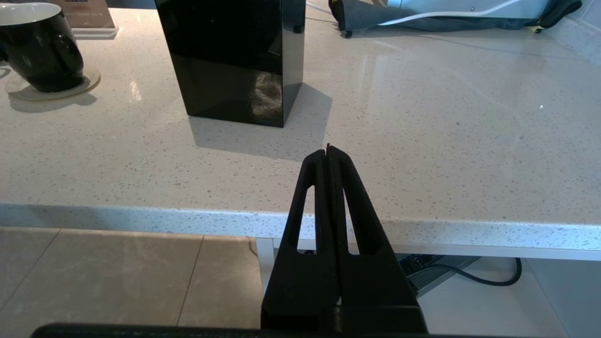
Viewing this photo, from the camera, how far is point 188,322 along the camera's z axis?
1004 millimetres

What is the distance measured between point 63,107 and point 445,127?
1.662 feet

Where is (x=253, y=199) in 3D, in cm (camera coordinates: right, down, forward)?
(-4.7, 2.9, 29.6)

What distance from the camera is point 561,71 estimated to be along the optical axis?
1.745 feet

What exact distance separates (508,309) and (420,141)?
1.040 meters

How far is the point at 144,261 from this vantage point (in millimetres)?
1137

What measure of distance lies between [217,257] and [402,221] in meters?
0.998

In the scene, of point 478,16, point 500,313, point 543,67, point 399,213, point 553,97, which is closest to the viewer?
point 399,213

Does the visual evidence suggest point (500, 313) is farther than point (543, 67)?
Yes

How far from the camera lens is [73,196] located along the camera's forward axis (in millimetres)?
294

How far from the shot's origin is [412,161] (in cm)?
34.5

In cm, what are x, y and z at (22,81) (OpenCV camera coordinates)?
(-41.5, -13.2, 44.9)

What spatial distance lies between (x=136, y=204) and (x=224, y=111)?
150 mm

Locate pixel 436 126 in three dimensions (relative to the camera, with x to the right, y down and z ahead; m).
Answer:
(0.175, -0.057, 0.395)

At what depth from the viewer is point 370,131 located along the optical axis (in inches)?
15.00

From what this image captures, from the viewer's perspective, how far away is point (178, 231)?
0.303 m

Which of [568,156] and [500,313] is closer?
[568,156]

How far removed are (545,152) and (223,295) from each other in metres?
1.009

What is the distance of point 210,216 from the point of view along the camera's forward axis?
0.289 meters

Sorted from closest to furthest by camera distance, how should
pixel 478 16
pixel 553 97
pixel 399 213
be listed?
pixel 399 213, pixel 553 97, pixel 478 16

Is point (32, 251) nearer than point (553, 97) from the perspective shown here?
No

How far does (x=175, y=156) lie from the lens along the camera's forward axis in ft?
1.104

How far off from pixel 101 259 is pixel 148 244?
0.167m
